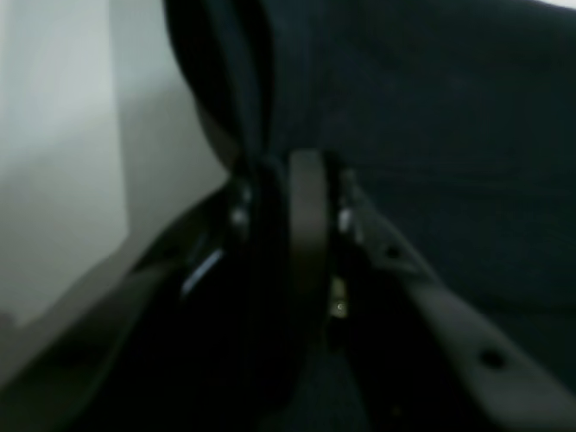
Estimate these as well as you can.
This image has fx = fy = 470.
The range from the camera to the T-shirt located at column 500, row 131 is 15.1 centimeters.
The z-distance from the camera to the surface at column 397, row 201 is 14.2 centimeters.
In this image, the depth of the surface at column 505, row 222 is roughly 14.7 centimeters.
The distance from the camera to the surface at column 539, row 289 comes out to 14.8 centimeters.
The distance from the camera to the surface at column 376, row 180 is 14.2 centimeters.
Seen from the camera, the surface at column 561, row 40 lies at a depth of 15.3 centimeters.
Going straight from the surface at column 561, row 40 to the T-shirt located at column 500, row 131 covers 3.9 centimeters.
